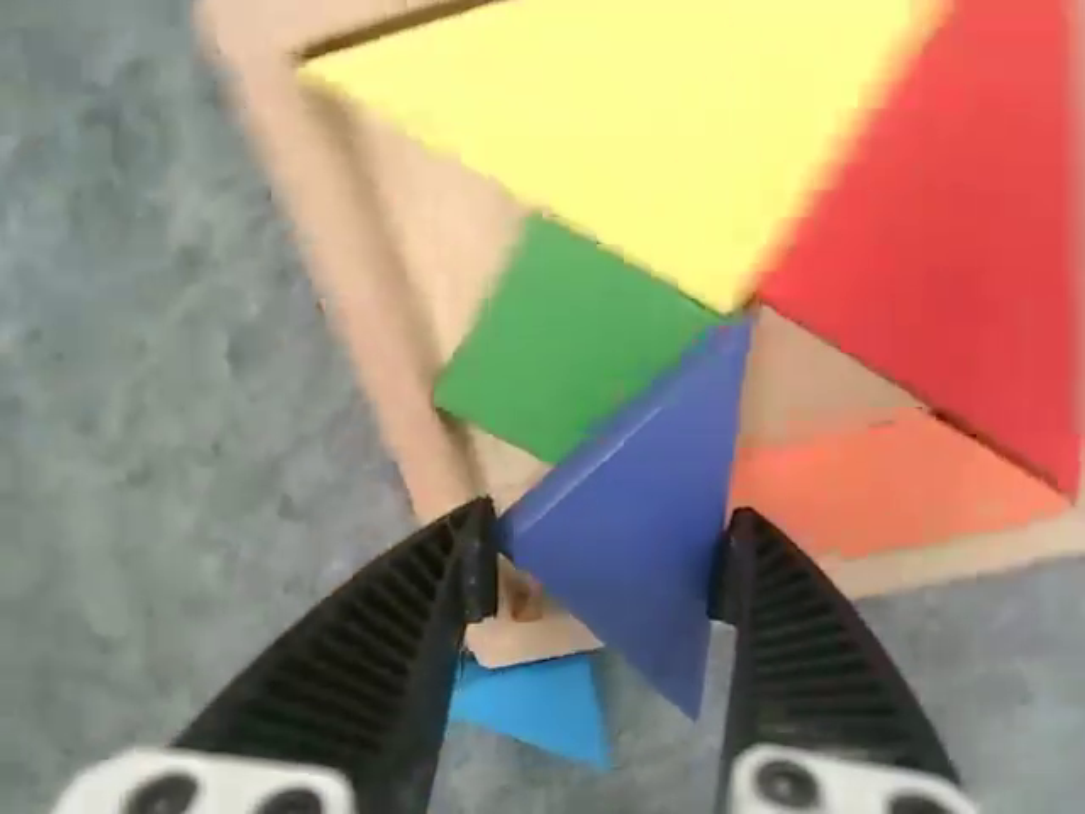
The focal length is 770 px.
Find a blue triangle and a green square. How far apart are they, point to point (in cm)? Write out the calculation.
Blue triangle: pixel (619, 529), depth: about 12.2 cm
Green square: pixel (573, 331), depth: about 12.4 cm
Difference in the image plane: about 3.2 cm
Depth difference = 12.4 - 12.2 = 0.2 cm
Total distance = sqrt(difference in the image plane^2 + depth difference^2) = sqrt(3.2^2 + 0.2^2) = 3.2 cm
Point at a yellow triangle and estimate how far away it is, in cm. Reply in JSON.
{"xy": [675, 128], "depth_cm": 11.1}
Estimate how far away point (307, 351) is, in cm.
13.3
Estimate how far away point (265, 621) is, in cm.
15.8
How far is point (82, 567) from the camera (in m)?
0.150
